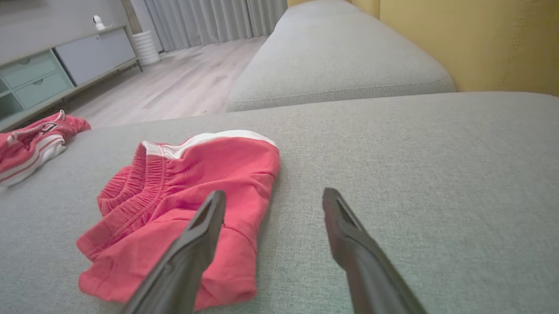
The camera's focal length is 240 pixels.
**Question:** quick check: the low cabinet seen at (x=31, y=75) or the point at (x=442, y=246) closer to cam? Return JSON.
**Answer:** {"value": "point at (x=442, y=246)"}

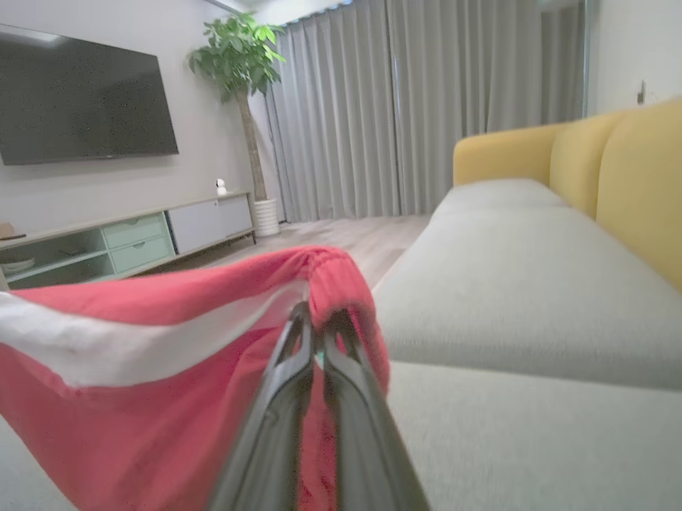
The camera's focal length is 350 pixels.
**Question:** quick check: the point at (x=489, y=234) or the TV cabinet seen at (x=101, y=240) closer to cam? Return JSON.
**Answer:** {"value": "point at (x=489, y=234)"}

